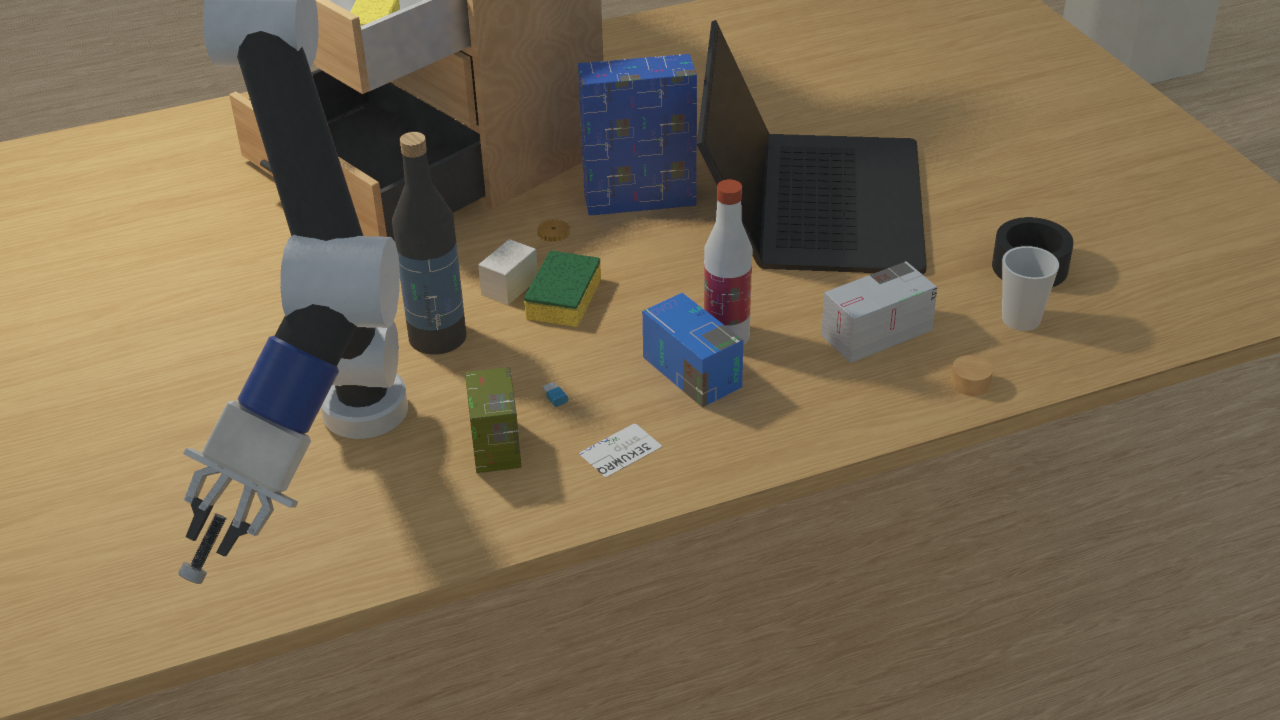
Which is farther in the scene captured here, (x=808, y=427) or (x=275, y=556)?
(x=808, y=427)

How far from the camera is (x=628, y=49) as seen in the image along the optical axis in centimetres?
269.0

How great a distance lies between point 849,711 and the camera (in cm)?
258.1

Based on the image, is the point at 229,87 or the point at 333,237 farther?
the point at 229,87

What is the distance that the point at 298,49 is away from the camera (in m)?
1.496

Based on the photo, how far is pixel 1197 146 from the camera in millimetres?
2422

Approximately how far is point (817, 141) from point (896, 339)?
0.484m

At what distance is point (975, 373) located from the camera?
78.00 inches

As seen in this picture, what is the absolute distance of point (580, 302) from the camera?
6.898 ft

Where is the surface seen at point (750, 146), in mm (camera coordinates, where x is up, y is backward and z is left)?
(308, -2315, -160)

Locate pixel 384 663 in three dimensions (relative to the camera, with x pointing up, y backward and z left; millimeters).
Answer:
(-507, -2676, 427)

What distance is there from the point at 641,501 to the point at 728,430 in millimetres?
160

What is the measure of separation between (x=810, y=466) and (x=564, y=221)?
1.950 feet

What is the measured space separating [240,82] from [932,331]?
8.663ft

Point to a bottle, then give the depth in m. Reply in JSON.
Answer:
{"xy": [427, 257], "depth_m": 1.974}

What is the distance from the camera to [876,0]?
9.218 feet

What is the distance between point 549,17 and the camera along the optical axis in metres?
2.232

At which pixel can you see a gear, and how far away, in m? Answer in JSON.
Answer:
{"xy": [553, 230], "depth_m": 2.269}

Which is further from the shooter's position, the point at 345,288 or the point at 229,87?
the point at 229,87
